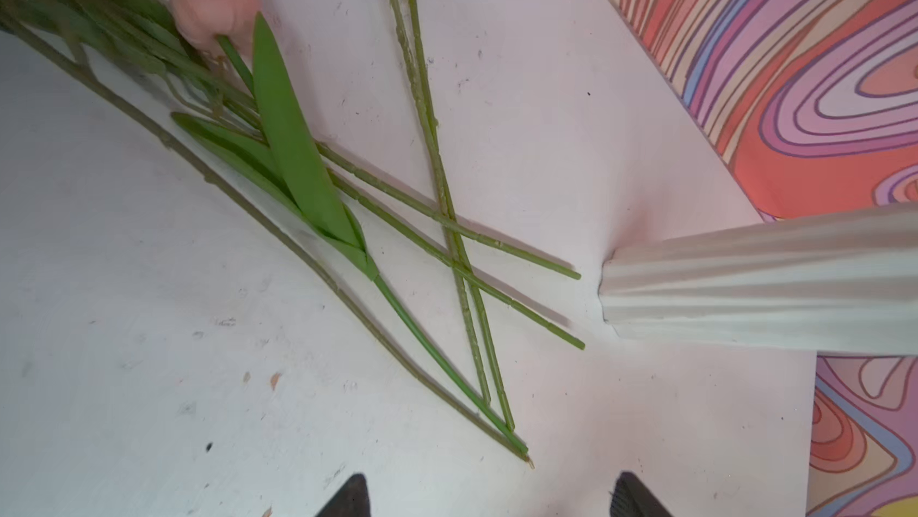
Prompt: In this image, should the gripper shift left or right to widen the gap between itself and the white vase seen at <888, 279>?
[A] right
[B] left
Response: [B] left

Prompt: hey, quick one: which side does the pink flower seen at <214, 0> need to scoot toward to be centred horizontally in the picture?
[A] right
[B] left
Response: [A] right

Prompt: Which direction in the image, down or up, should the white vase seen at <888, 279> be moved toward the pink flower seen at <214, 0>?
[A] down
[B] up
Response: [B] up

